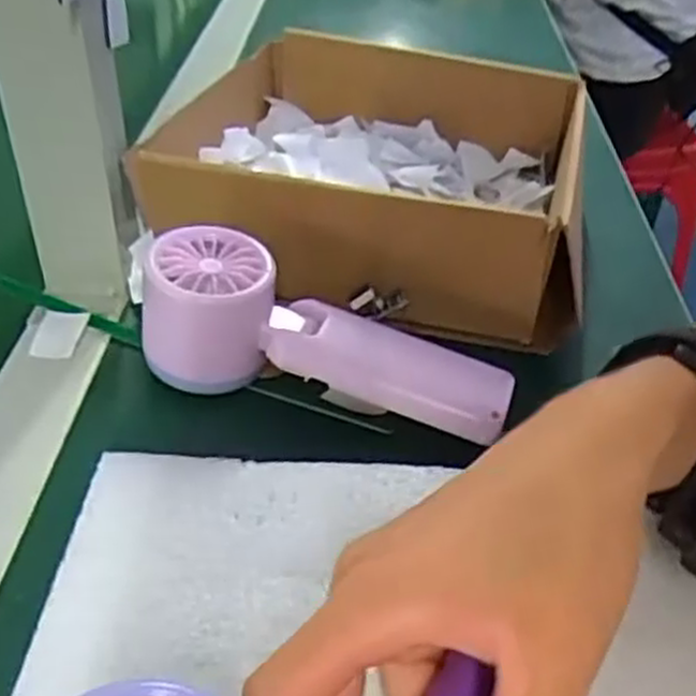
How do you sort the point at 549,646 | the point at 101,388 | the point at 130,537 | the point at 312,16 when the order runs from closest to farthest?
the point at 549,646 < the point at 130,537 < the point at 101,388 < the point at 312,16

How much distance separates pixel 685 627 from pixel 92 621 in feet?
0.67

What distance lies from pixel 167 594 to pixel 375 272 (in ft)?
0.63

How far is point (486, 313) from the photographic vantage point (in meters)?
0.41

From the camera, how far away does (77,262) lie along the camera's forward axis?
46.3 cm

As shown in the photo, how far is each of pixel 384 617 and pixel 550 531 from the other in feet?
0.16

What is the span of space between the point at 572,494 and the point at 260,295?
0.601 feet

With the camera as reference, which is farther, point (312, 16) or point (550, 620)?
point (312, 16)

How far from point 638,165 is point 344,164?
3.239 feet

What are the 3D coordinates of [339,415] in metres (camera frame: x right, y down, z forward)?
(-0.003, 0.031, 0.376)

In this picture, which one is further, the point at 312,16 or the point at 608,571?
the point at 312,16

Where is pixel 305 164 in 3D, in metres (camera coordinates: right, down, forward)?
(-0.025, -0.110, 0.522)

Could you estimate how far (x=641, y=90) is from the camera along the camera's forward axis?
126.8 cm

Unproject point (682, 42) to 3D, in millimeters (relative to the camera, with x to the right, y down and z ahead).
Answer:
(506, -460, 1258)

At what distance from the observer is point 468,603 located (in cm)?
20.4

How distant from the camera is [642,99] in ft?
4.19

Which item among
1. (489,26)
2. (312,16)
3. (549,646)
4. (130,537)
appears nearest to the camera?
(549,646)

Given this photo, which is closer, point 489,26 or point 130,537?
point 130,537

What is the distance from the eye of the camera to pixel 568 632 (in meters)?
0.20

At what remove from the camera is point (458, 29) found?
3.560 ft

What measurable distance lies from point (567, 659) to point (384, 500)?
129mm

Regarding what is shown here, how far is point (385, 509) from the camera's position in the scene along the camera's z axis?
31.9 centimetres

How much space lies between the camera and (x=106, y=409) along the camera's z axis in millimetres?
377
